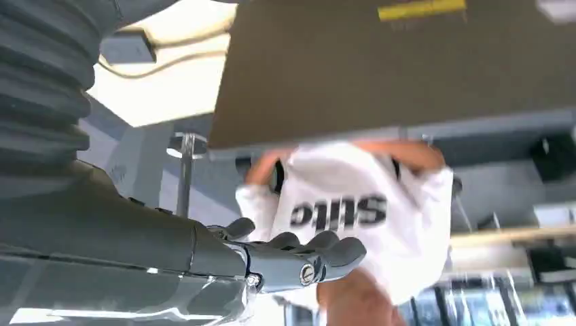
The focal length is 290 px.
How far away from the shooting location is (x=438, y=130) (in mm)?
179
